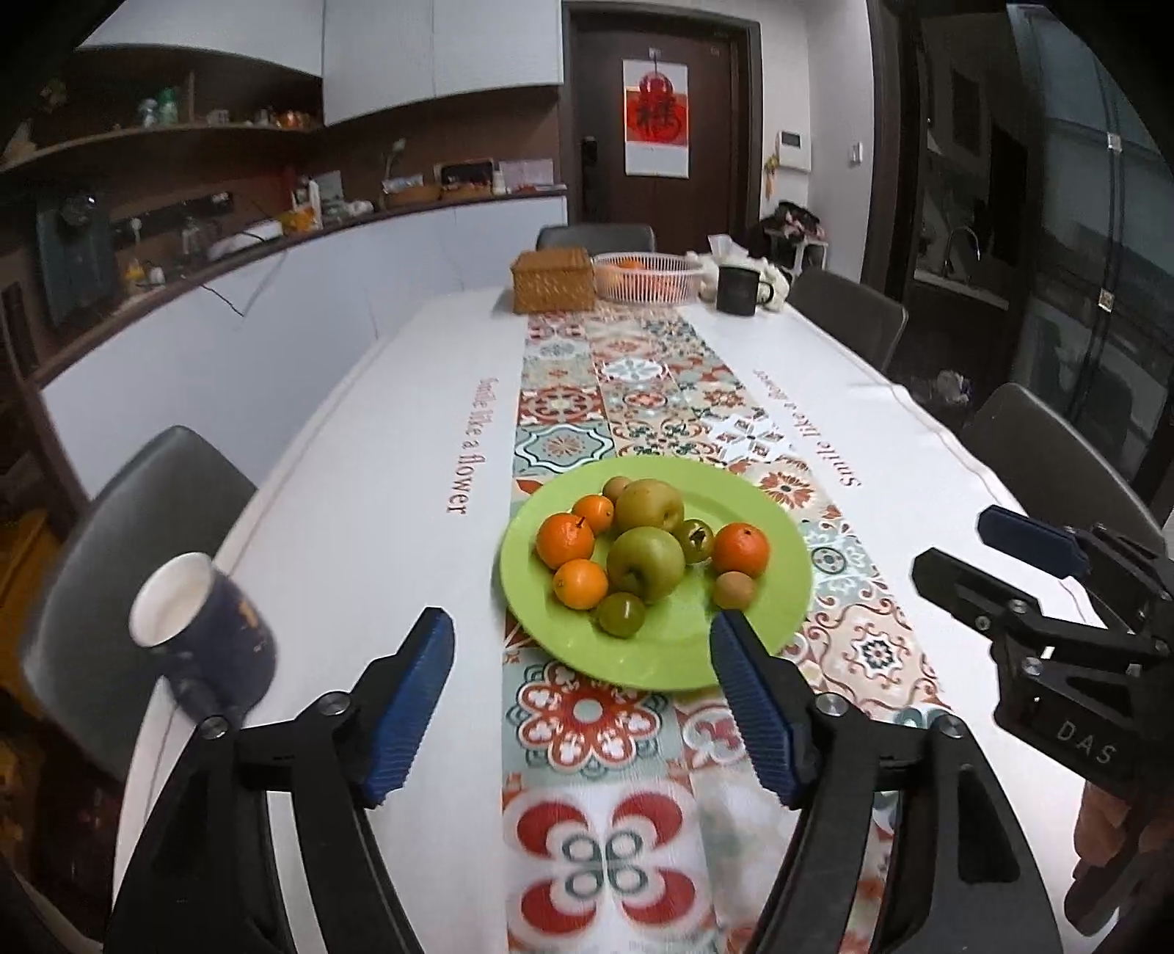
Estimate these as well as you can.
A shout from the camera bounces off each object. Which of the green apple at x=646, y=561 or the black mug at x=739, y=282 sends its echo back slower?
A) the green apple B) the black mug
B
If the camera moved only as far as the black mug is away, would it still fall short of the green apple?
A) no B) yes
A
